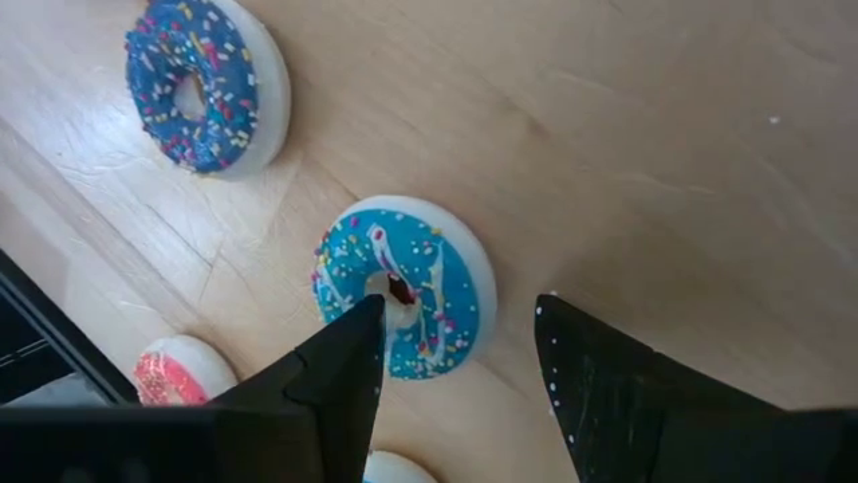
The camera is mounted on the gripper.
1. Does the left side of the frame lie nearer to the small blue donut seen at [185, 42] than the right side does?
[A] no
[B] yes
B
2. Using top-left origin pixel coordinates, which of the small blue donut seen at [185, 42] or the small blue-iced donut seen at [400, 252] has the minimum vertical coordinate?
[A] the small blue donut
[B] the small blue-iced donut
A
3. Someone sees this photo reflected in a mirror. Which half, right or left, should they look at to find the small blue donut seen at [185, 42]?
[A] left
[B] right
B
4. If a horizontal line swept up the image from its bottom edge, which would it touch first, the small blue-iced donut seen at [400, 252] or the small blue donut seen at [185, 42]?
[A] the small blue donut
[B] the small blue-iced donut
B
